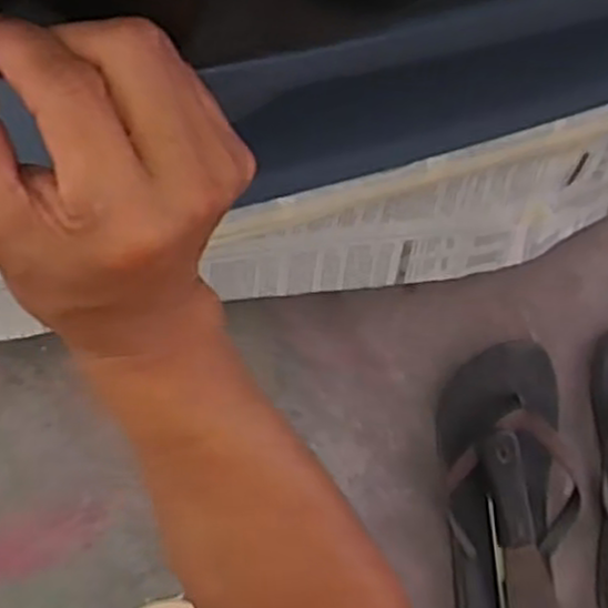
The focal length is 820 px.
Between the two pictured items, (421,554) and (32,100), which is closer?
(32,100)

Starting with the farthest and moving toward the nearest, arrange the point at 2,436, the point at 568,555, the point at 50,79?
1. the point at 568,555
2. the point at 2,436
3. the point at 50,79

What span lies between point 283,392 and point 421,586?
8.01 inches

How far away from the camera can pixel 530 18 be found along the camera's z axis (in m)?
0.39

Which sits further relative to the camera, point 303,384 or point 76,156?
point 303,384

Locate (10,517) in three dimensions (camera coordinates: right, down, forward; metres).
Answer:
(-0.240, 0.174, 0.639)

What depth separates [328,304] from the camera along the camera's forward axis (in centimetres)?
72.5

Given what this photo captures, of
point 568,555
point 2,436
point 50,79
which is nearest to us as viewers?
point 50,79

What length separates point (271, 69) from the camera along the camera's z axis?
336mm

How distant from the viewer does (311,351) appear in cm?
71.6

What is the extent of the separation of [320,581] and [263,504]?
0.132 ft

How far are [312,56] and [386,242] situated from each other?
306mm

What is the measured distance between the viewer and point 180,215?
25.6 centimetres

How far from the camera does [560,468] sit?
27.97 inches

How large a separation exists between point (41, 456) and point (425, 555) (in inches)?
13.21

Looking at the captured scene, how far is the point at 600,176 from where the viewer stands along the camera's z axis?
0.68m

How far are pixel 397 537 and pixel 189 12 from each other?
1.661 feet

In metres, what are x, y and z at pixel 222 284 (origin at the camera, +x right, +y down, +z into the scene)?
(-0.063, -0.014, 0.632)

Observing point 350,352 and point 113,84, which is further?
point 350,352

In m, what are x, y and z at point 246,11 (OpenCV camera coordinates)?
(-0.022, -0.104, 0.313)

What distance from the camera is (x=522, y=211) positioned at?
662 mm

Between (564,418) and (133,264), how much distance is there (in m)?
0.57

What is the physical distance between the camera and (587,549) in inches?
28.65
